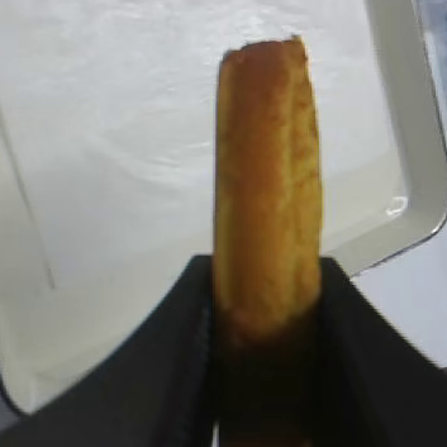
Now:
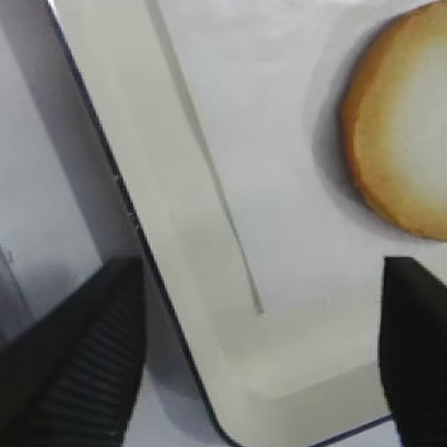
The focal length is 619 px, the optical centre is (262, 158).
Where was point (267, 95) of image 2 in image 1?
[66, 84]
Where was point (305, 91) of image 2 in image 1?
[99, 83]
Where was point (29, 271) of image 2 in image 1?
out of view
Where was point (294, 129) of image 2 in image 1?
[90, 115]
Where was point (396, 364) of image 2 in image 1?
on the gripper
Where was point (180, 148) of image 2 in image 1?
out of view
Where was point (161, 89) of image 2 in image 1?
out of view
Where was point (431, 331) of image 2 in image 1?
on the gripper
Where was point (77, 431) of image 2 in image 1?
on the gripper
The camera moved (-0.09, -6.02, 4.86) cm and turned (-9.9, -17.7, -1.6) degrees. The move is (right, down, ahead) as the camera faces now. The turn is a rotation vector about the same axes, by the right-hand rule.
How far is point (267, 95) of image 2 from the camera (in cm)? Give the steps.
Same point in image 1: (66, 84)
Lens distortion: small
With the camera's turn undone = (66, 84) rotated by (9.9, 17.7, 1.6) degrees = (264, -25)
Disparity in y = -25 - 95 = -120 px
Pixels from centre = -25 - 158 = -183 px
Depth = (focal length · move down - pixels from centre · move ahead) / disparity = (619 · (-6.02) - (-183) · 4.86) / (-120) = (-3726.38 - (-889.38)) / (-120) = -2837 / (-120) = 23.6 cm
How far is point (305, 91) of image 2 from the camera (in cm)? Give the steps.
Same point in image 1: (99, 83)
Lens distortion: small
With the camera's turn undone = (99, 83) rotated by (9.9, 17.7, 1.6) degrees = (296, -27)
Disparity in y = -27 - 91 = -118 px
Pixels from centre = -27 - 158 = -185 px
Depth = (focal length · move down - pixels from centre · move ahead) / disparity = (619 · (-6.02) - (-185) · 4.86) / (-118) = (-3726.38 - (-899.1)) / (-118) = -2827.28 / (-118) = 24.0 cm
